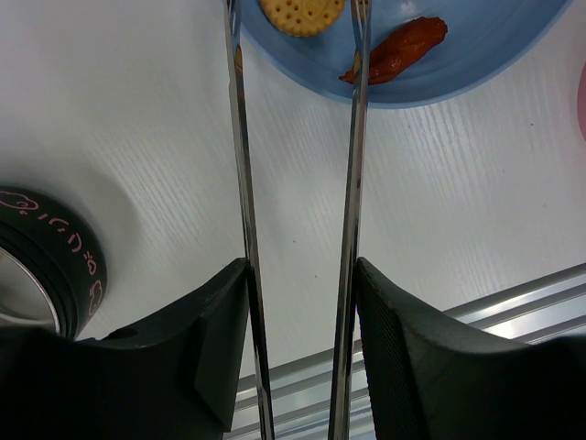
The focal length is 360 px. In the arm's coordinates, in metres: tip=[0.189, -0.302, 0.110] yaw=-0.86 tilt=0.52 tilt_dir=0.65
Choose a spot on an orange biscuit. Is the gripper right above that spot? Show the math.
Orange biscuit: pixel (296, 17)
Where the gripper would land: (296, 199)
Error right in the picture ≈ 0.001 m
Error up in the picture ≈ 0.105 m
Picture right, in the arm's axes = (cos(yaw), sin(yaw)) = (cos(-0.86), sin(-0.86)) = (0.652, -0.758)
Picture up, in the arm's axes = (-sin(yaw), cos(yaw)) = (0.758, 0.652)
Move = error right × picture right + error up × picture up = 0.001 × (0.652, -0.758) + 0.105 × (0.758, 0.652) = (0.080, 0.068) m
New position = tip + move = (0.189, -0.302) + (0.080, 0.068) = (0.269, -0.234) m
Length of the move = √(0.080² + 0.068²) = 0.105 m
Lined up (within 0.02 m)? 0.105 ≥ 0.02, so no
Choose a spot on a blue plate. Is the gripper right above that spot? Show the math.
Blue plate: pixel (491, 32)
Where the gripper would land: (296, 199)
Error right in the picture ≈ 0.109 m
Error up in the picture ≈ 0.099 m
Picture right, in the arm's axes = (cos(yaw), sin(yaw)) = (cos(-0.86), sin(-0.86)) = (0.652, -0.758)
Picture up, in the arm's axes = (-sin(yaw), cos(yaw)) = (0.758, 0.652)
Move = error right × picture right + error up × picture up = 0.109 × (0.652, -0.758) + 0.099 × (0.758, 0.652) = (0.146, -0.018) m
New position = tip + move = (0.189, -0.302) + (0.146, -0.018) = (0.335, -0.320) m
Length of the move = √(0.146² + (-0.018)²) = 0.147 m
Lined up (within 0.02 m)? 0.147 ≥ 0.02, so no
